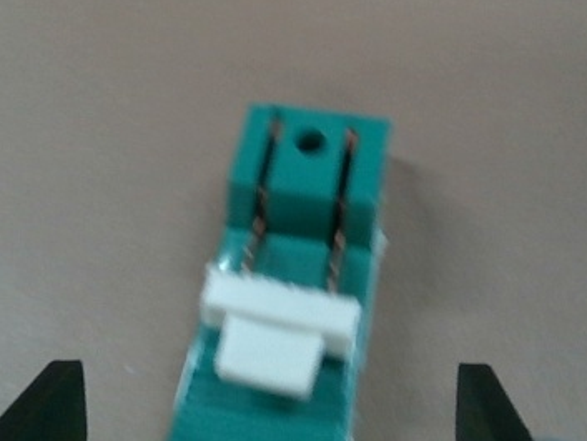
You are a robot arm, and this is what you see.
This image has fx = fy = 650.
[request] Estimate depth: the spot at pixel x=14, y=258. [inches] Round it. Return JSON.
[reply] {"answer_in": 9}
[request] Quick one: depth of the load switch at pixel x=281, y=333 (inches)? Round it. Return JSON.
[reply] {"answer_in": 6}
[request] Is the spot at pixel x=278, y=143 at a shallower depth than the spot at pixel x=168, y=292? Return JSON.
[reply] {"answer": true}
[request] How far away from the viewer does the spot at pixel x=90, y=140 sit (inches)? Round it. Return JSON.
[reply] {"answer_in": 10}
[request] I need the actual distance from the spot at pixel x=278, y=143 to the load switch at pixel x=281, y=333, not the on-screen one. [inches] Round it. Return JSON.
[reply] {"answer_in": 2}
[request] What depth does the camera see the spot at pixel x=203, y=198 at (inches)? Round it. Return JSON.
[reply] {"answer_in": 9}
